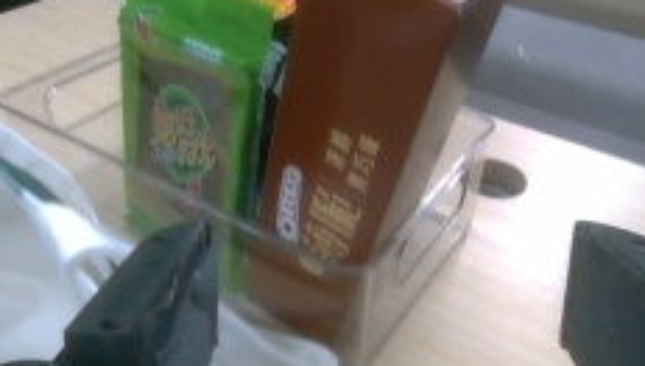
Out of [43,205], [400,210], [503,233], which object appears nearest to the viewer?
[43,205]

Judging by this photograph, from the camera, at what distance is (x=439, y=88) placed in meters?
0.20

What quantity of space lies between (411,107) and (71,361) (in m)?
0.15

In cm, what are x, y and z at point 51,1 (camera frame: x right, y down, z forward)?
(-29.6, -19.8, 68.0)

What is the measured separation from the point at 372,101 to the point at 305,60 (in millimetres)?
29

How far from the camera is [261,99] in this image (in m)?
0.28

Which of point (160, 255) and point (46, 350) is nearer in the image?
point (160, 255)

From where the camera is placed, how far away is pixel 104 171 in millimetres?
328

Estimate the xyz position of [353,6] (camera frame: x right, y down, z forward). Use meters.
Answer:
(0.010, -0.056, 0.196)

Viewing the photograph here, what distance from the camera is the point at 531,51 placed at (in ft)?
6.93

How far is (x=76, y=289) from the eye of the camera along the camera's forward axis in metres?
0.15

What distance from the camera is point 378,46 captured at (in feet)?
0.65

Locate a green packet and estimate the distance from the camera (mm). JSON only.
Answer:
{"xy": [182, 115], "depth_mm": 318}

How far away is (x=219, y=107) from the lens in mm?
292

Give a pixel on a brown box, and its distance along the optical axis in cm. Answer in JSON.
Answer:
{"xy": [372, 121], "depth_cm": 21.4}

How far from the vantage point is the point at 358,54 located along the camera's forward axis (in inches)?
8.01

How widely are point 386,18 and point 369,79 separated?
0.02 meters

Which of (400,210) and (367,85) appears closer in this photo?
(367,85)

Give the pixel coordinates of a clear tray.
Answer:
(414, 247)

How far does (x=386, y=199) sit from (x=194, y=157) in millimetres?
132
